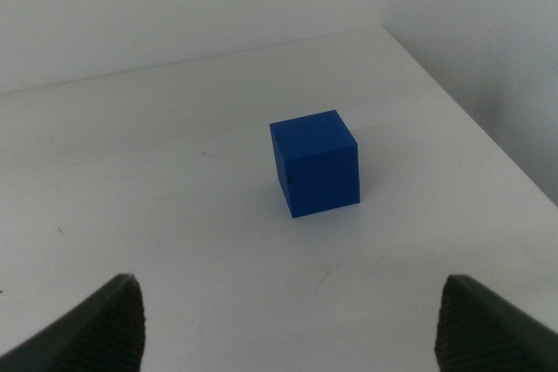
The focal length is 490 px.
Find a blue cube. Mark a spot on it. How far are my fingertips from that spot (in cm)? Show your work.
Where the fingertips would meet: pixel (289, 311), depth ≈ 11.9 cm
Blue cube: pixel (315, 163), depth ≈ 32.2 cm
Ahead = object depth - fingertip depth = 32.2 - 11.9 = 20.3 cm
Right of the fingertips ≈ 3.0 cm
Down from the fingertips ≈ -4.3 cm
Total distance = √(ahead² + right² + down²) = √(20.3² + 3.0² + (-4.3)²) = 21.0 cm
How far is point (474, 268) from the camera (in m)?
0.286
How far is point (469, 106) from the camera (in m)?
0.695
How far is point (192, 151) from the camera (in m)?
0.446
